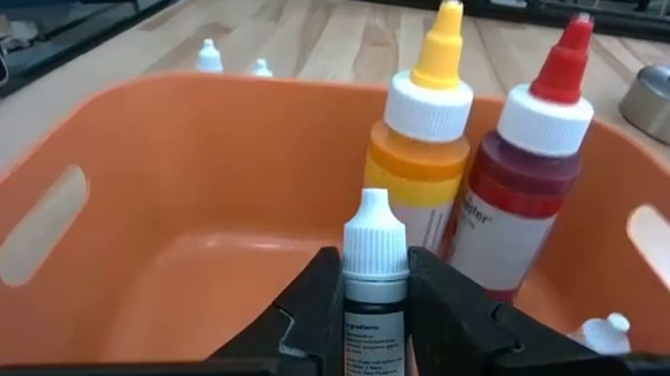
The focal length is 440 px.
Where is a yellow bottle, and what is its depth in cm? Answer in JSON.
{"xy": [418, 144], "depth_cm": 13.9}
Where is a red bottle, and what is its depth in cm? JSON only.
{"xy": [526, 159], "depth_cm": 14.2}
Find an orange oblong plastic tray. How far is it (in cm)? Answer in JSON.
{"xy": [134, 241], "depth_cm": 17.8}
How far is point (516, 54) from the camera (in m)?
0.498
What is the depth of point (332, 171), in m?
0.196
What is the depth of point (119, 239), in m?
0.167
